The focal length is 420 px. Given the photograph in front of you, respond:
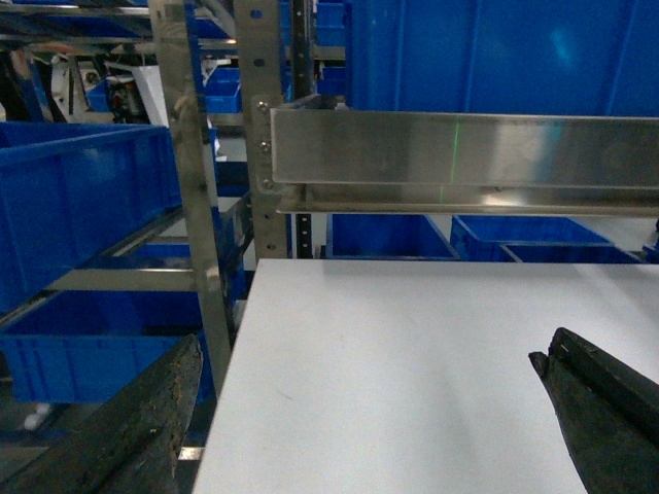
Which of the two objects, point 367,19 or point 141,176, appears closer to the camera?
point 367,19

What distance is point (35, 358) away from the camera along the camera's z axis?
0.82 metres

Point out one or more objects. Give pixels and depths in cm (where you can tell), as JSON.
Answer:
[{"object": "large blue tub", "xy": [495, 50], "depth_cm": 38.5}, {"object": "stainless-steel rail", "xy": [464, 153]}, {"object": "white table", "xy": [412, 350], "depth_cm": 39.0}]

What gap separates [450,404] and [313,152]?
0.858ft

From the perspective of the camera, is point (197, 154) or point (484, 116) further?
point (197, 154)

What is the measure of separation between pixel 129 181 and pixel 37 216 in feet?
0.77

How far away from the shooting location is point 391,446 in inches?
11.97

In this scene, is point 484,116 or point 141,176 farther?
point 141,176

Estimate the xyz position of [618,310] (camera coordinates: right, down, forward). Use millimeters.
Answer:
(300, 58, 444)

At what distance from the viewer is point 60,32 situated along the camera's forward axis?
87.9 centimetres

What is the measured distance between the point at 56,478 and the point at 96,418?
0.01 m

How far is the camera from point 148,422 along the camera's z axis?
0.07m

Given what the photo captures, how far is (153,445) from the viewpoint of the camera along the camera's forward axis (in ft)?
0.25

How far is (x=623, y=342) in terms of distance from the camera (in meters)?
0.40

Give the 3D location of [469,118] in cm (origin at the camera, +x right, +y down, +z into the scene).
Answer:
(12.0, -12.8, 38.5)

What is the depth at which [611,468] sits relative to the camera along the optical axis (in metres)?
0.08

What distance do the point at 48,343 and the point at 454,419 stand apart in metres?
0.81

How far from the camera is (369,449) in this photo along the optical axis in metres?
0.30
